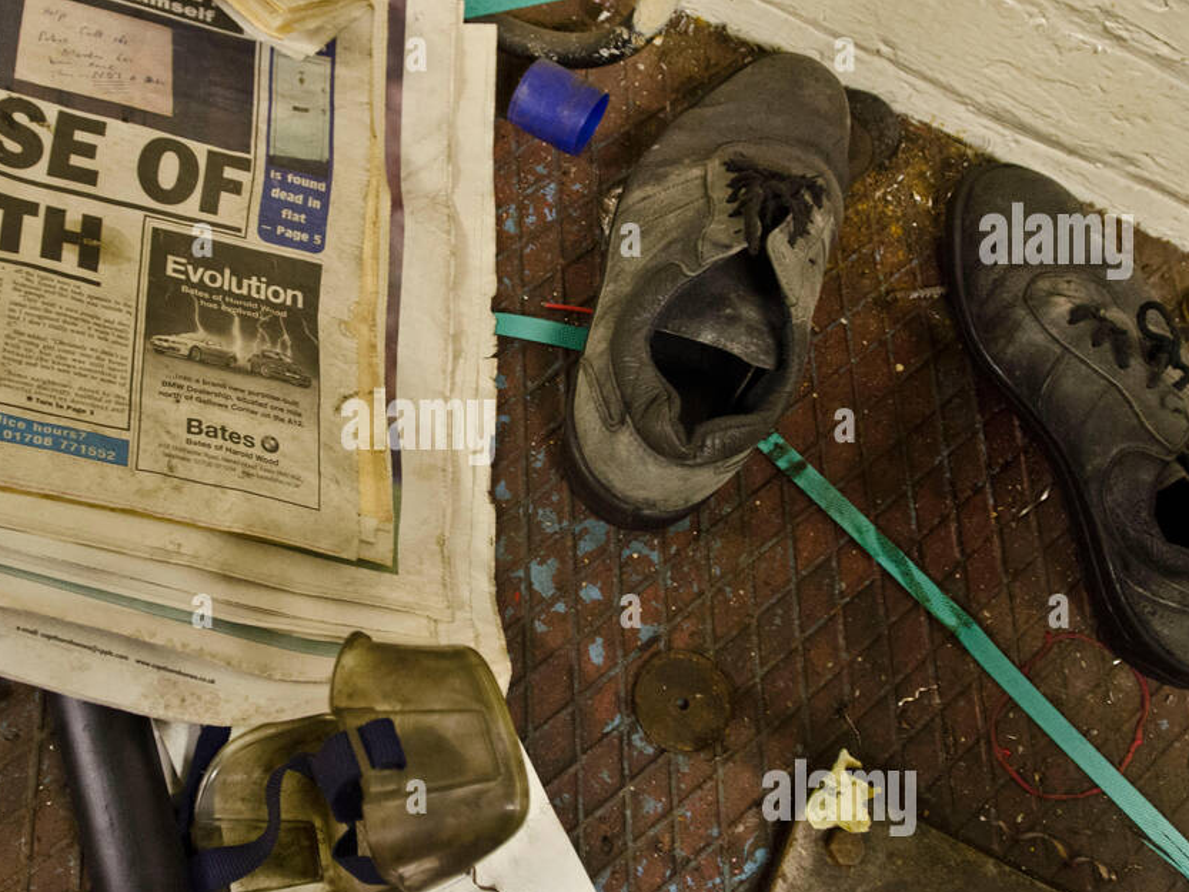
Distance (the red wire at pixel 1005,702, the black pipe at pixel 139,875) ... 16.8 inches
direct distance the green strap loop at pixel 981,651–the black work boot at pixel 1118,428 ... 5.1 inches
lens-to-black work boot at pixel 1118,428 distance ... 25.1 inches
